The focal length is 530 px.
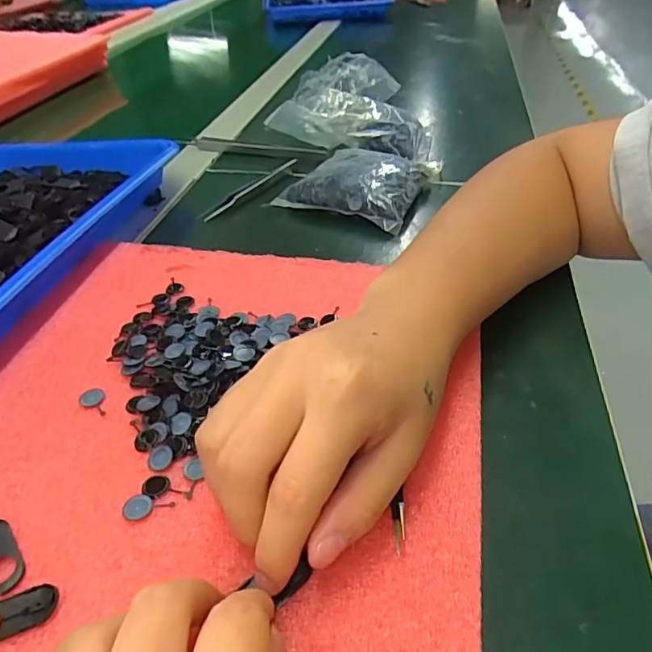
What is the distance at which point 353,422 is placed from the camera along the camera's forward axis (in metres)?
0.166

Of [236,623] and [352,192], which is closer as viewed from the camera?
[236,623]

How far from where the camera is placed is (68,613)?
0.176m

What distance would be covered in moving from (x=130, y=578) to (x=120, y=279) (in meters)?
0.196

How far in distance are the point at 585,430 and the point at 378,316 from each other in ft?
0.367

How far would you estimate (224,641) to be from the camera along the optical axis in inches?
4.94

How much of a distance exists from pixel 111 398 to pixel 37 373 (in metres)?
0.047

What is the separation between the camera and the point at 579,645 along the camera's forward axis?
0.167 m

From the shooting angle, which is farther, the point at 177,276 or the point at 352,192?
the point at 352,192

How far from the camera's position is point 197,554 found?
0.191 meters

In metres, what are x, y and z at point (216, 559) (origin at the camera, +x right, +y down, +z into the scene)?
(-0.039, 0.084, 0.189)

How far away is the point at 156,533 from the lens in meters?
0.198

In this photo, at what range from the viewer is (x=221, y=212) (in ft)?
1.360

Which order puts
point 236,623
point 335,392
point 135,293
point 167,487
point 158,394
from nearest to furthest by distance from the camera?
point 236,623, point 335,392, point 167,487, point 158,394, point 135,293

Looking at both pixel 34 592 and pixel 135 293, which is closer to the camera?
pixel 34 592

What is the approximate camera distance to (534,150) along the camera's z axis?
1.055 ft

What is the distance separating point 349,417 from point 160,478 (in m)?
0.096

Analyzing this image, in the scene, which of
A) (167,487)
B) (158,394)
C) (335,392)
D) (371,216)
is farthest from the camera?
(371,216)

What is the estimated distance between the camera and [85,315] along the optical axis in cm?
30.6

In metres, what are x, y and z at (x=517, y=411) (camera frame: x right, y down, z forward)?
(0.092, 0.041, 0.246)

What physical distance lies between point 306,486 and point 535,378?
15.5cm

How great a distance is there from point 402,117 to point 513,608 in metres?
0.433

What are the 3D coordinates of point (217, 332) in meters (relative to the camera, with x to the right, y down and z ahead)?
(-0.056, 0.004, 0.277)
